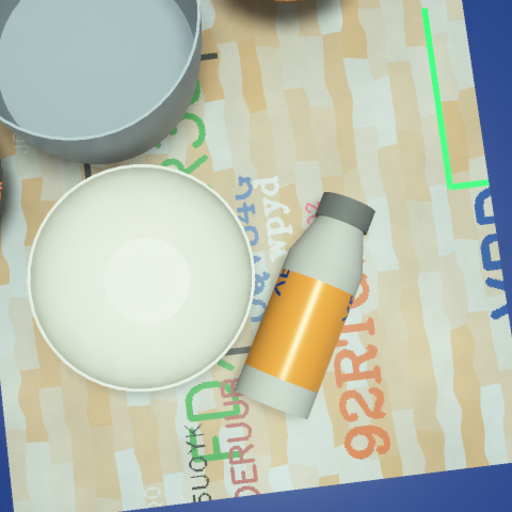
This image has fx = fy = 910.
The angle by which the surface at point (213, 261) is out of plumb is 55 degrees.
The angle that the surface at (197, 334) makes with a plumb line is 52 degrees.
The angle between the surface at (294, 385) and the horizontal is 19 degrees.
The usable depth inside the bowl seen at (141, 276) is 38 mm.
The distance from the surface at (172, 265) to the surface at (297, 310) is 82 mm.
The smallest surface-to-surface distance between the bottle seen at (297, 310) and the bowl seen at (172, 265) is 11 mm.
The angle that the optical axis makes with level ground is 85 degrees.
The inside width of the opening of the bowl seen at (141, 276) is 116 mm.
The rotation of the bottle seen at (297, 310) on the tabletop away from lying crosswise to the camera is 69 degrees.
